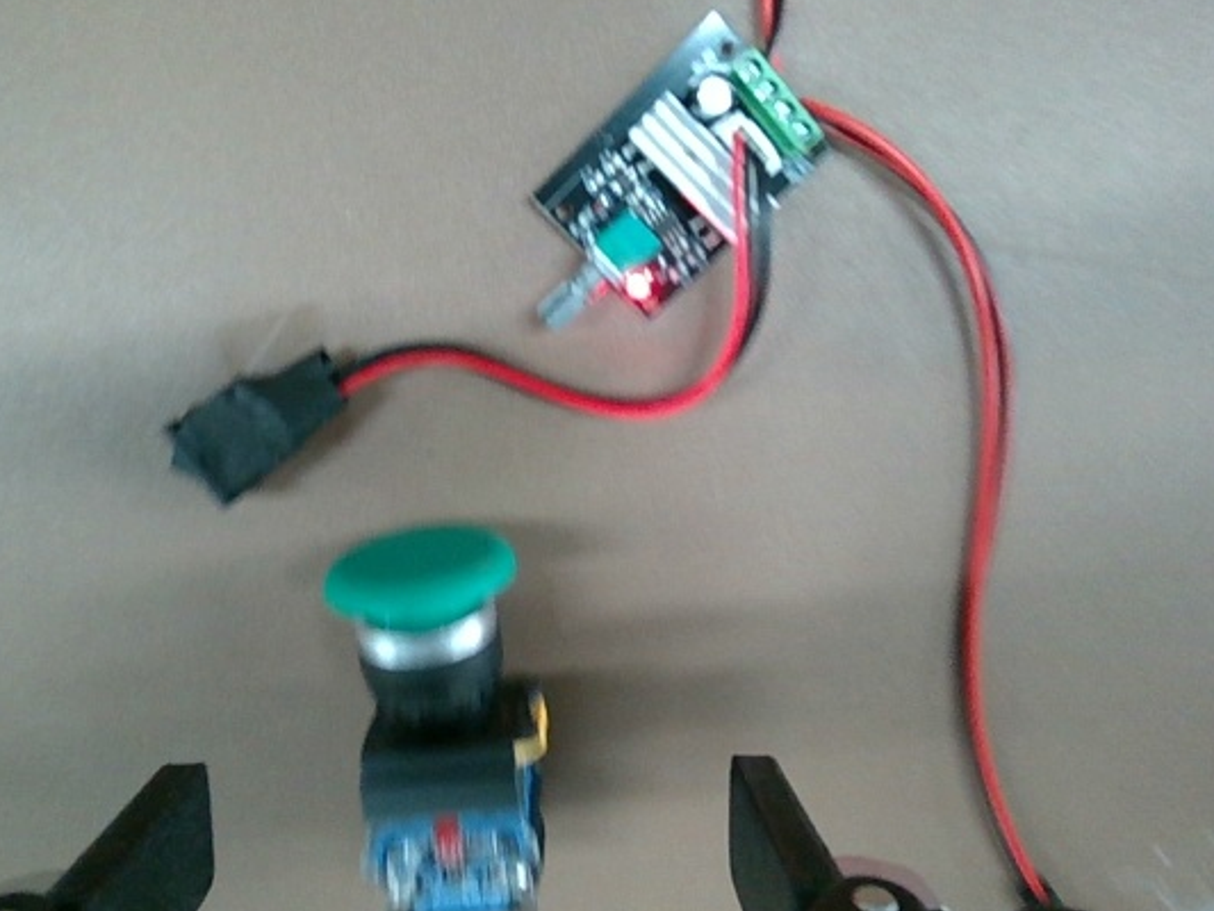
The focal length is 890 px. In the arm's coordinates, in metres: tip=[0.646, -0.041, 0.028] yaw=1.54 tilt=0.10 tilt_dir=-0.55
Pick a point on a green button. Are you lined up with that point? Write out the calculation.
Green button: at (436, 666)
Where the gripper would land: (483, 741)
Error right in the image ~ -0.009 m
Error up in the image ~ 0.017 m
Image right, in the arm's axes = (cos(yaw), sin(yaw)) = (cos(1.54), sin(1.54)) = (0.031, 1.000)
Image up, in the arm's axes = (-sin(yaw), cos(yaw)) = (-1.000, 0.031)
Move = error right * image right + error up * image up = -0.009 * (0.031, 1.000) + 0.017 * (-1.000, 0.031) = (-0.017, -0.008) m
Goal = tip + move = (0.646, -0.041) + (-0.017, -0.008) = (0.629, -0.049) m
Distance to move = sqrt((-0.017)**2 + (-0.008)**2) = 0.019 m
Lined up (within 0.02 m)? 0.019 < 0.02, so yes
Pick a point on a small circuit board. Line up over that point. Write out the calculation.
Small circuit board: at (682, 185)
Where the gripper would land: (483, 741)
Error right in the image ~ 0.041 m
Error up in the image ~ 0.109 m
Image right, in the arm's axes = (cos(yaw), sin(yaw)) = (cos(1.54), sin(1.54)) = (0.031, 1.000)
Image up, in the arm's axes = (-sin(yaw), cos(yaw)) = (-1.000, 0.031)
Move = error right * image right + error up * image up = 0.041 * (0.031, 1.000) + 0.109 * (-1.000, 0.031) = (-0.108, 0.044) m
Goal = tip + move = (0.646, -0.041) + (-0.108, 0.044) = (0.538, 0.003) m
Distance to move = sqrt((-0.108)**2 + 0.044**2) = 0.117 m
Lined up to begin with (within 0.02 m)? 0.117 >= 0.02, so no
